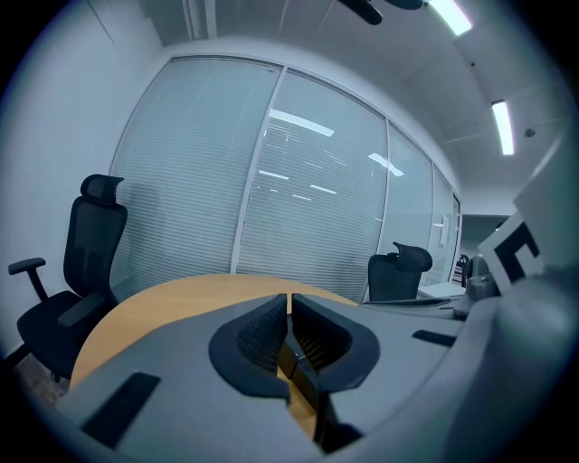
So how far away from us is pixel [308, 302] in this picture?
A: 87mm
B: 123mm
A: 87mm
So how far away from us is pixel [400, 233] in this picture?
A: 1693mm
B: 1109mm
B: 1109mm
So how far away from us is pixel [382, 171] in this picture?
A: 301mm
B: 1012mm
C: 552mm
B: 1012mm
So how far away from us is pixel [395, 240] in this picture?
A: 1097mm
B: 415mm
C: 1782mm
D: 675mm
A: 1097mm
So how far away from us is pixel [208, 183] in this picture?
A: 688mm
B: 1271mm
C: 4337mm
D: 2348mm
A: 688mm
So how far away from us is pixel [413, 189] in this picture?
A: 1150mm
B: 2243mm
A: 1150mm
